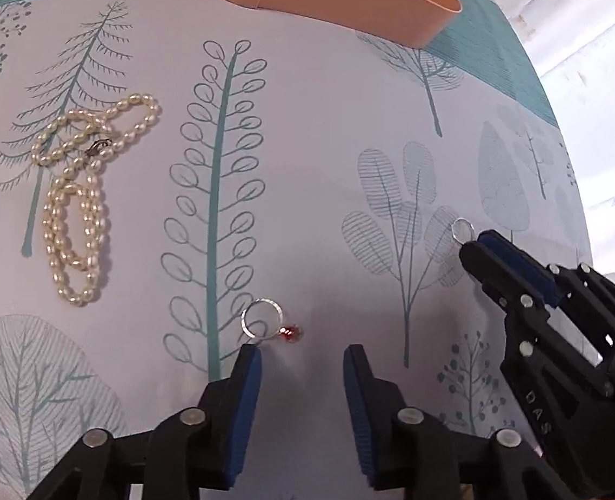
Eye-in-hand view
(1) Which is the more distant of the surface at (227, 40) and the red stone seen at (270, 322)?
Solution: Probably the surface at (227, 40).
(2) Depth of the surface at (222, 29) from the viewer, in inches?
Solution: It's roughly 6.3 in from the lens.
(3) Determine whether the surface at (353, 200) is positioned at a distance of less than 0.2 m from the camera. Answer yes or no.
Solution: yes
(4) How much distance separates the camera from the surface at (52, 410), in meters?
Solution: Around 0.094 m.
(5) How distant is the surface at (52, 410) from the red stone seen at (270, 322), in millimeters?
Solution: approx 104 mm
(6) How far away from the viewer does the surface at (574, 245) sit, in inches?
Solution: Roughly 9.1 in.
